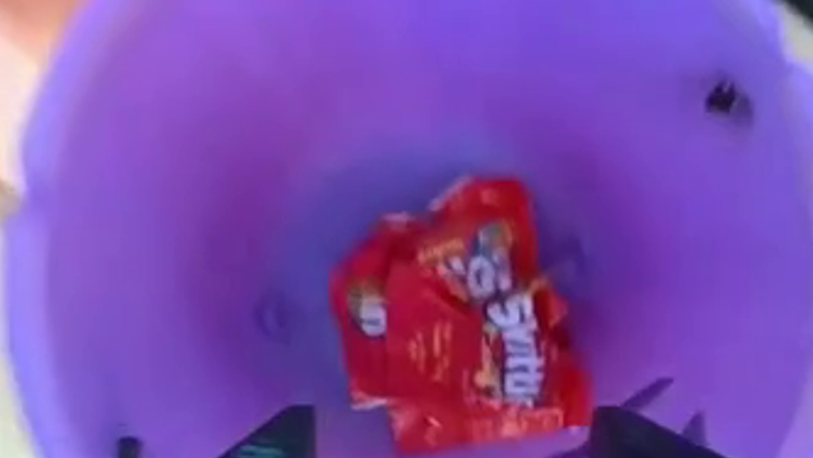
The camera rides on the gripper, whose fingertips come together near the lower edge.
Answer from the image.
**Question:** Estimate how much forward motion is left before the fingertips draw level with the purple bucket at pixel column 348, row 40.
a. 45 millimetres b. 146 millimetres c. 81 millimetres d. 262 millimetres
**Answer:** b.

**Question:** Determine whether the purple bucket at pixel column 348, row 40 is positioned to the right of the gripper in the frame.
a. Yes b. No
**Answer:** b.

